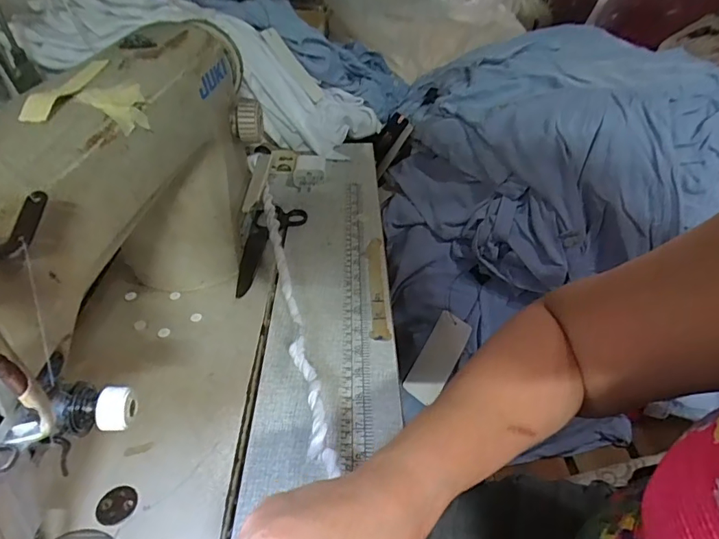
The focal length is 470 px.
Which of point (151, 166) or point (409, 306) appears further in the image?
point (409, 306)

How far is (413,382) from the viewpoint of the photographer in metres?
0.62

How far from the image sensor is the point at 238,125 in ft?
1.51

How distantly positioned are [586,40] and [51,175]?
814mm

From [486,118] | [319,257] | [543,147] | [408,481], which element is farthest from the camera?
[486,118]

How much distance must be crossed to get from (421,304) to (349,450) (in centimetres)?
30.7

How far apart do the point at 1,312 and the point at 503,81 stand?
680 millimetres

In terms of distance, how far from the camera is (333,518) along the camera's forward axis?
0.683 feet

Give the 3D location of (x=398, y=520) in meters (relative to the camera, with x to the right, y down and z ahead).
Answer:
(0.018, 0.115, 0.217)

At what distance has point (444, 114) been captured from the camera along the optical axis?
0.72 m

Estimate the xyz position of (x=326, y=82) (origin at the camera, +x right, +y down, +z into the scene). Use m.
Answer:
(-0.054, -0.303, 0.764)

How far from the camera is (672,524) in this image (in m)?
0.23

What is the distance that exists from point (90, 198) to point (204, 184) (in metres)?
0.19

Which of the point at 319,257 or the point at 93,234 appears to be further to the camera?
the point at 319,257

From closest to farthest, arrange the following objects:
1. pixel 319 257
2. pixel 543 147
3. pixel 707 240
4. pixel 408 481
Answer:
pixel 408 481
pixel 707 240
pixel 319 257
pixel 543 147

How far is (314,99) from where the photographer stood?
0.71 m

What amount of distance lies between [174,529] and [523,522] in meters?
0.31

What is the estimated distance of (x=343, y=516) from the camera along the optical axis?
0.21 m

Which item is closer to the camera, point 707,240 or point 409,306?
point 707,240

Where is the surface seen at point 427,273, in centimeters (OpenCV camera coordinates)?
(8.9, 0.5, 61.6)

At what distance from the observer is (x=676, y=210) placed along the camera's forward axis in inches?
20.21

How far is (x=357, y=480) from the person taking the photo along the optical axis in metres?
0.23

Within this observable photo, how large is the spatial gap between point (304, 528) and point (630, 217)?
49.7cm
